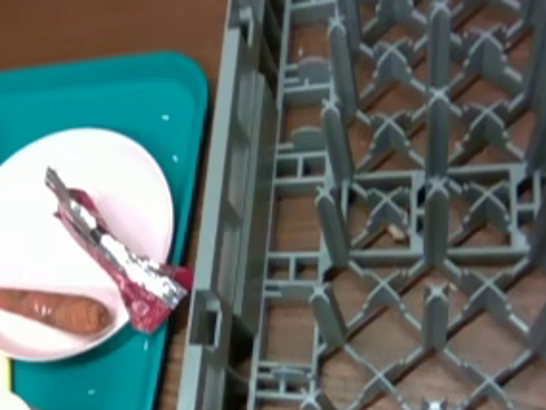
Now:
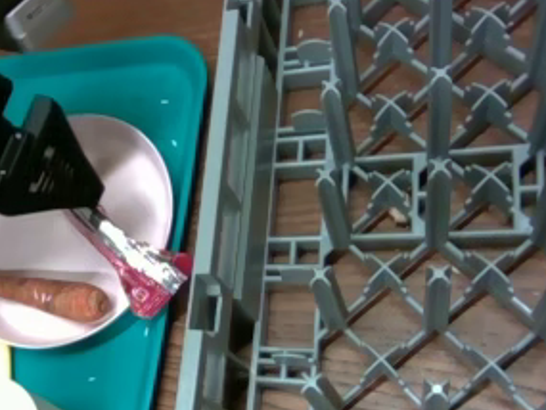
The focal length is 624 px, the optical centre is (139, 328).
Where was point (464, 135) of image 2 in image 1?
[462, 153]
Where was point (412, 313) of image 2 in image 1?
[411, 329]
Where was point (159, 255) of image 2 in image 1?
[160, 270]
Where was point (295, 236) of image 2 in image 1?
[295, 252]
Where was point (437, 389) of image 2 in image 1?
[435, 407]
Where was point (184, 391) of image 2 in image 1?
[184, 405]
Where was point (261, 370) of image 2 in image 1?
[260, 385]
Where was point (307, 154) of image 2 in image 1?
[307, 170]
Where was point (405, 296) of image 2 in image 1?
[403, 312]
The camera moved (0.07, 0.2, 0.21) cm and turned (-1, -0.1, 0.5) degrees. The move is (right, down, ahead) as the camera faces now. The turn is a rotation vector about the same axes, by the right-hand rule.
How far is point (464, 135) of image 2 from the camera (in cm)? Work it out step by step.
Same point in image 1: (462, 153)
Lens distortion: small
Without the rotation = (462, 153) rotated by (1, 0.1, -0.5) degrees = (463, 138)
Parallax in y = 138 − 135 = 3 px, too small to triangulate
Estimated depth ≈ 36.2 cm
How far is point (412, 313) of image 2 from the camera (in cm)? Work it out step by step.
Same point in image 1: (411, 329)
Lens distortion: small
Without the rotation = (411, 329) rotated by (1, 0.1, -0.5) degrees = (412, 316)
Parallax in y = 316 − 313 = 3 px, too small to triangulate
Estimated depth ≈ 35.6 cm
